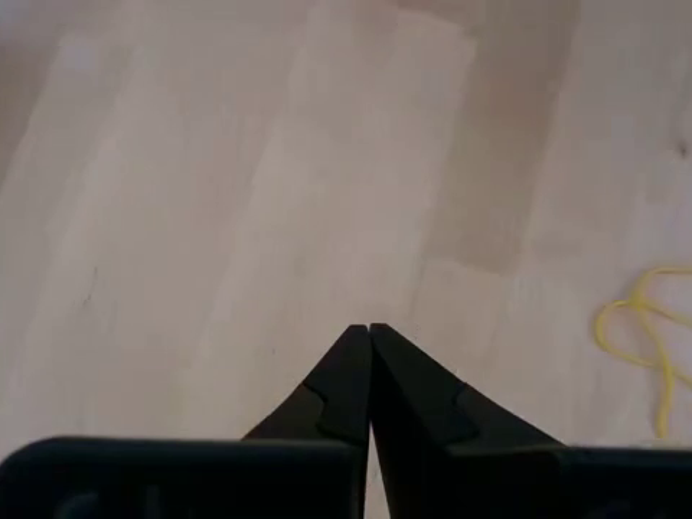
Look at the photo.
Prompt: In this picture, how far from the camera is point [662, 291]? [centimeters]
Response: 23.8 centimeters

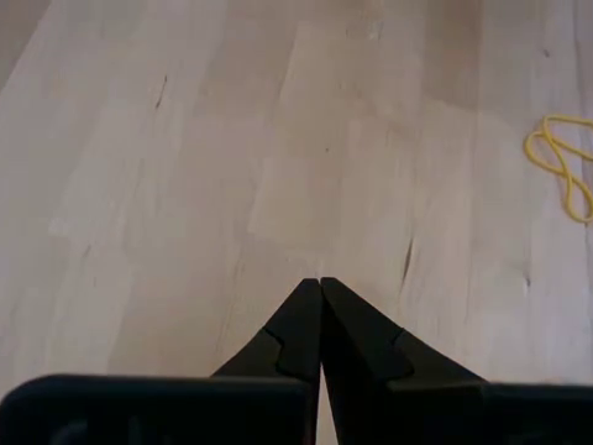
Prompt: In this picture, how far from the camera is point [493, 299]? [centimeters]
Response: 25.6 centimeters

